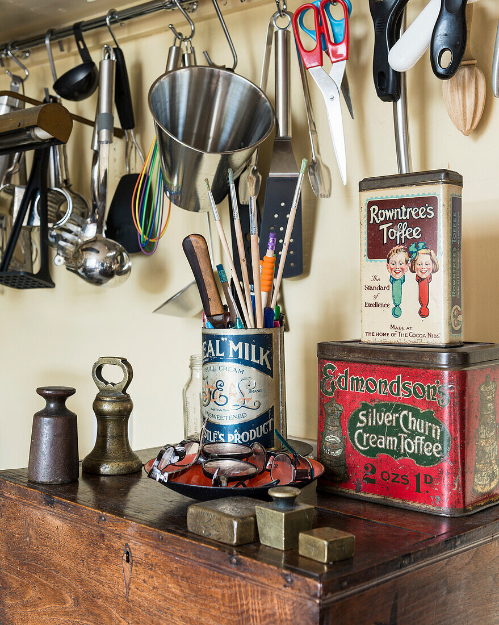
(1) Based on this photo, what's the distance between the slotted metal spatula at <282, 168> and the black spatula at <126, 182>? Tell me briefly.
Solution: Close to 27.5 cm.
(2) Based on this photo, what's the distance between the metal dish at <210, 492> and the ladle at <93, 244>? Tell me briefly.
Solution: Close to 50.7 cm.
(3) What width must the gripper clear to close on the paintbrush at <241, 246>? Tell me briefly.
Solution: Just about 0.7 cm.
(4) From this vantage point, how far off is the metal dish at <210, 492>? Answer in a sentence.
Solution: It's 87.5 cm away.
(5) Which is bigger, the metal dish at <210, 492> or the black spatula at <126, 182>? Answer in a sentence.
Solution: I'd go with the black spatula.
